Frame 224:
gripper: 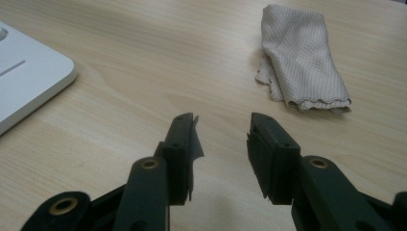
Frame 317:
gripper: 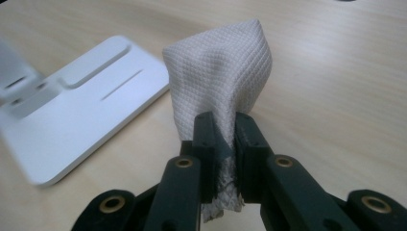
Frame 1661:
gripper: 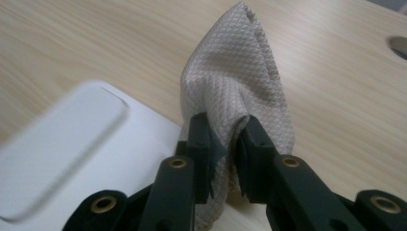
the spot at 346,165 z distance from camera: 16.0 cm
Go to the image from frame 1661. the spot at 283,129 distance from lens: 11.2 cm
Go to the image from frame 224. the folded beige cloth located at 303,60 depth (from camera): 21.1 cm
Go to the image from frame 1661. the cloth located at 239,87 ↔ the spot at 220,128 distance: 2.3 cm
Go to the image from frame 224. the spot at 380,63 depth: 23.5 cm
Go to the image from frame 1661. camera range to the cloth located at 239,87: 9.5 cm
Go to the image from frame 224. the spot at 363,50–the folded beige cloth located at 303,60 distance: 9.9 cm
